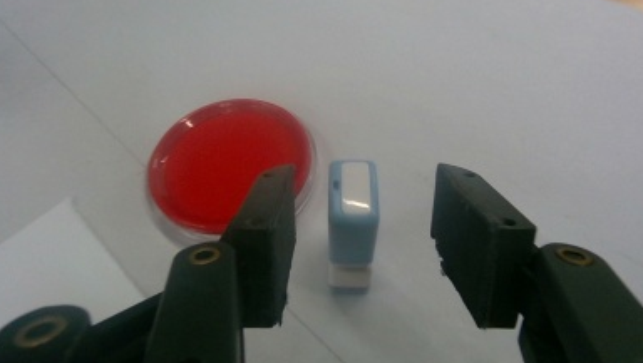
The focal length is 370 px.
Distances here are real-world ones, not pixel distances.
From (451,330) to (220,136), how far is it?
134mm

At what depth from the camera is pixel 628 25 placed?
228mm

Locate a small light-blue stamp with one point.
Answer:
(352, 213)

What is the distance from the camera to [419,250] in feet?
0.511

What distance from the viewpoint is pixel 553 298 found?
0.059 m

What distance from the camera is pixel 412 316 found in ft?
0.464

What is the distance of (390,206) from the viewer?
168mm

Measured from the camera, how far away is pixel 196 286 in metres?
0.061

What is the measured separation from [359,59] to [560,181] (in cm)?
13.1

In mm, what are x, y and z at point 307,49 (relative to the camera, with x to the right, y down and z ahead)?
(-9, -85, 233)

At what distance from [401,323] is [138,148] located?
15.8 centimetres

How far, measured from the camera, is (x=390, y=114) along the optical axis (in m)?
0.199

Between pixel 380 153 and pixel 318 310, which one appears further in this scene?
pixel 380 153

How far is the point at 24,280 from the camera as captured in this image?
0.526 ft

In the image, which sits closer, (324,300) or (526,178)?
(324,300)

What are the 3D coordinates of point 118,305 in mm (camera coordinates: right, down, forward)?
(-83, 51, 152)

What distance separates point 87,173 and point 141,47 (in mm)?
101

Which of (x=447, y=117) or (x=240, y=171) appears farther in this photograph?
(x=447, y=117)
